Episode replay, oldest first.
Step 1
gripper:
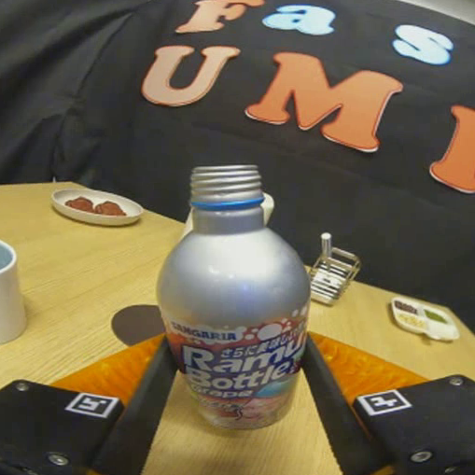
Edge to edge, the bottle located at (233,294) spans 5.8 centimeters.
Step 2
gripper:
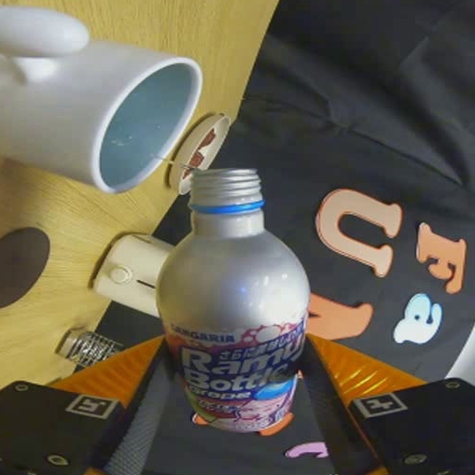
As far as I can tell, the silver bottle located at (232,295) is 10.2 centimeters from the camera.
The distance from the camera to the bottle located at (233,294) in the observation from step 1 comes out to 10.1 centimeters.
